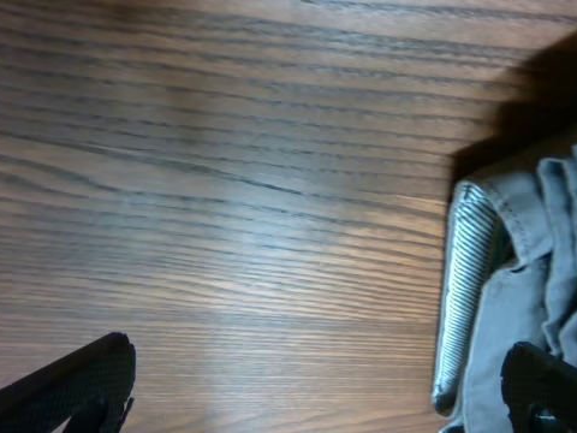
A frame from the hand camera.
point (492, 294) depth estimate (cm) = 15.2
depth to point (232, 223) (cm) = 14.2
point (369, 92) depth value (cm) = 11.6
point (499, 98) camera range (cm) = 12.1
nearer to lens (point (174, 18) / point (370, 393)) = point (174, 18)
